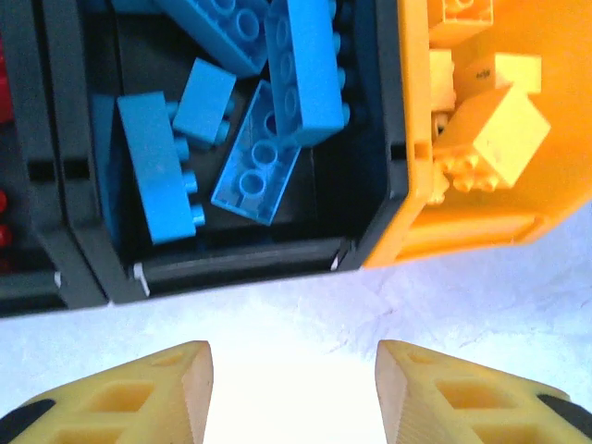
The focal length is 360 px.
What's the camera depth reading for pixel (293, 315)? Roughly 21.7 cm from the viewpoint.
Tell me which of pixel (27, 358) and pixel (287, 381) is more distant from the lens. Looks like pixel (287, 381).
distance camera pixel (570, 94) Roughly 18.9 cm.
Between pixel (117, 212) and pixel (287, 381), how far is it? Close to 14.5 cm.
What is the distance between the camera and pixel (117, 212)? Estimated at 13.6 cm.
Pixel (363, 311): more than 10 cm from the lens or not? Yes
